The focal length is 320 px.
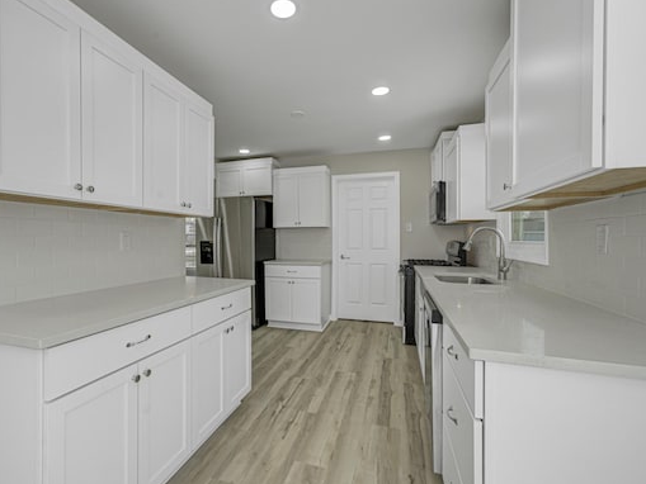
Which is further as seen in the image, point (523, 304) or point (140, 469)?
point (523, 304)

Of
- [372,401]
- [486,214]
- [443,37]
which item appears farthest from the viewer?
[486,214]

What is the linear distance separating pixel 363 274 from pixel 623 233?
3.49 meters

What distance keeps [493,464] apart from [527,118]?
1174mm

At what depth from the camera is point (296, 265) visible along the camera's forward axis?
4.28 m

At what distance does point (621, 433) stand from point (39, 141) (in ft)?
6.84

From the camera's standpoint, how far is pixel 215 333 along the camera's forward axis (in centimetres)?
188

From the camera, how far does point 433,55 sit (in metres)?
2.29

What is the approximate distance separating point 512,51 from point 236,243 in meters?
3.37

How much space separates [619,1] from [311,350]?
332 cm

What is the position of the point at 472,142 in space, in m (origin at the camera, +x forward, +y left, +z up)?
(3.01, -1.29, 0.88)

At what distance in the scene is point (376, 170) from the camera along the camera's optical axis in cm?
470

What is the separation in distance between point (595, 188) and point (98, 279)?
239cm

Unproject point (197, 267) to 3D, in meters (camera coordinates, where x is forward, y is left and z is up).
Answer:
(4.17, 1.70, -0.35)

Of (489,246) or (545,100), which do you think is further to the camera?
(489,246)

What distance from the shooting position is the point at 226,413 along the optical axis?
2.01m

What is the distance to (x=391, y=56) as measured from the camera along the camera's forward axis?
227 centimetres

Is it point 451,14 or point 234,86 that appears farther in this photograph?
point 234,86

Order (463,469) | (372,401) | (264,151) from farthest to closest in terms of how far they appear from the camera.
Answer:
1. (264,151)
2. (372,401)
3. (463,469)

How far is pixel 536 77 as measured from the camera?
3.98 ft

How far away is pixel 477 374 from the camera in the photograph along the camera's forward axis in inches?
37.5

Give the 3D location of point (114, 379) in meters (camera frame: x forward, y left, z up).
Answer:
(1.17, 0.81, -0.53)

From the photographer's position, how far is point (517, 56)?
1.39 meters
